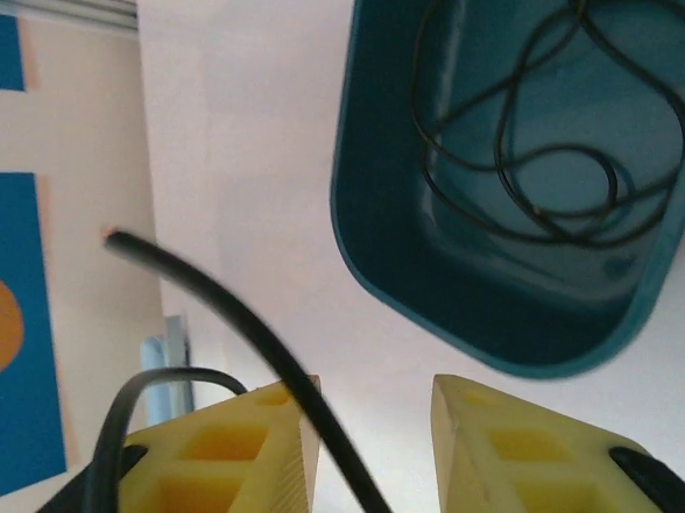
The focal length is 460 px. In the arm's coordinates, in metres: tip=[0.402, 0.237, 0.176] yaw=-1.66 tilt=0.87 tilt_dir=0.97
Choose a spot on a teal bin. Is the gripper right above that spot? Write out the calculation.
Teal bin: at (385, 269)
Going straight down, the gripper lands at: (629, 290)
Offset right in the picture ≈ -0.105 m
Offset up in the picture ≈ 0.003 m
Picture right, in the arm's axes = (cos(yaw), sin(yaw)) = (cos(-1.66), sin(-1.66)) = (-0.089, -0.996)
Picture up, in the arm's axes = (-sin(yaw), cos(yaw)) = (0.996, -0.089)
Move = offset right × picture right + offset up × picture up = -0.105 × (-0.089, -0.996) + 0.003 × (0.996, -0.089) = (0.012, 0.104) m
Target = tip + move = (0.402, 0.237) + (0.012, 0.104) = (0.414, 0.341) m
Distance to move = √(0.012² + 0.104²) = 0.105 m
Lined up (within 0.02 m)? 0.105 ≥ 0.02, so no
